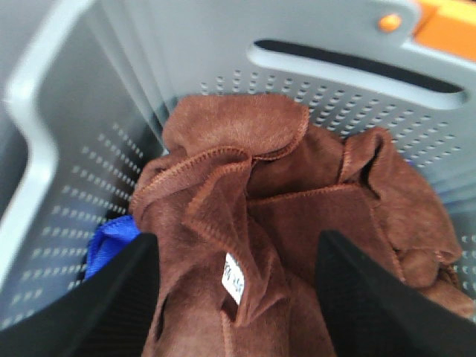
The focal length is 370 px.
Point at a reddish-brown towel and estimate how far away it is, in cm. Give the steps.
Location: (297, 216)
Edge pixels: (137, 225), (451, 225)
Apparent span = 451 - 137 = 314 px
Physical span ≈ 20.0 cm
Distance = focal length × physical span / apparent span = 370 × 20.0 / 314 = 23.6 cm
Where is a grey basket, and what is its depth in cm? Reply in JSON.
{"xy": [118, 66], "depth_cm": 18.0}
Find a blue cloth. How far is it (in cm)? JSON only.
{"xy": [108, 242], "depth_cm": 23.1}
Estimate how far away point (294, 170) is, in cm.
25.8
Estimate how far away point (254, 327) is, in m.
0.203
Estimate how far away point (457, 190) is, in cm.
25.7
